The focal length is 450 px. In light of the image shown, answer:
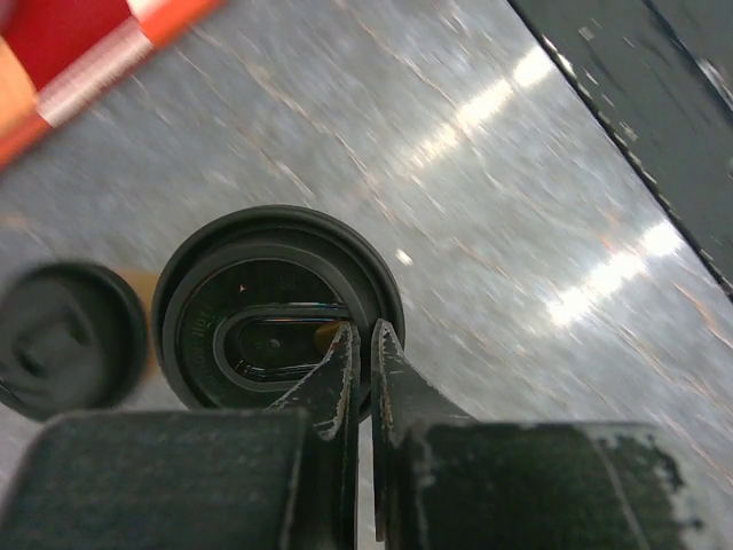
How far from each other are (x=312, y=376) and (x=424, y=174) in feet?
0.724

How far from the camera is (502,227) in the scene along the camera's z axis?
0.963ft

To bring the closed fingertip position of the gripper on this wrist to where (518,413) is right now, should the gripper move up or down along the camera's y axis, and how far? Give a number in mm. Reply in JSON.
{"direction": "down", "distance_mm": 73}

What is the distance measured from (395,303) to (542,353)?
0.563 feet

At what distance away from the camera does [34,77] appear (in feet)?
1.046

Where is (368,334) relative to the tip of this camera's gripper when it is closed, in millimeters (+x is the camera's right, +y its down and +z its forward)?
(0, 1, 3)

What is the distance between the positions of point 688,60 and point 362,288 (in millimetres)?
265

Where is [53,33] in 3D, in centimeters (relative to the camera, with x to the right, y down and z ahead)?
(-22.6, -17.2, 31.5)

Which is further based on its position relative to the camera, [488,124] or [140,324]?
[488,124]

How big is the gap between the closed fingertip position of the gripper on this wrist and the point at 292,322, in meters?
0.032

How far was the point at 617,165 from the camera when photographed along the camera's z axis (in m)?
0.283

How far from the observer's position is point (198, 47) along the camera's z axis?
308 millimetres

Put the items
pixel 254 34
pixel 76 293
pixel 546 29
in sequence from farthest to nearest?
pixel 254 34, pixel 546 29, pixel 76 293

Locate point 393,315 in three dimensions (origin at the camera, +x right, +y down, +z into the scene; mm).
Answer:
(7, 14, 166)

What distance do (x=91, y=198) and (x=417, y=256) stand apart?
0.789 feet

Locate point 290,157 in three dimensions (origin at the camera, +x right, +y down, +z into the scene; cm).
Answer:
(-5.7, -8.1, 30.6)

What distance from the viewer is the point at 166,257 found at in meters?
0.321

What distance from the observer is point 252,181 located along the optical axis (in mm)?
310

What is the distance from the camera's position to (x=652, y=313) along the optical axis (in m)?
0.286

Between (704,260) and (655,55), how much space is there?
0.430 feet

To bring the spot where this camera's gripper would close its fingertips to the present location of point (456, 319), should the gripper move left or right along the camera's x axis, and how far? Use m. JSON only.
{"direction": "right", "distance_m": 0.057}

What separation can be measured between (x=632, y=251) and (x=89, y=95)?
0.382 meters

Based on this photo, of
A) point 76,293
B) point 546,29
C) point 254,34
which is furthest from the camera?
point 254,34

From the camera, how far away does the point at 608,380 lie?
292 millimetres

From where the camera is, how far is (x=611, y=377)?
0.958ft

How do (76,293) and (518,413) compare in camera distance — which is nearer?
(76,293)
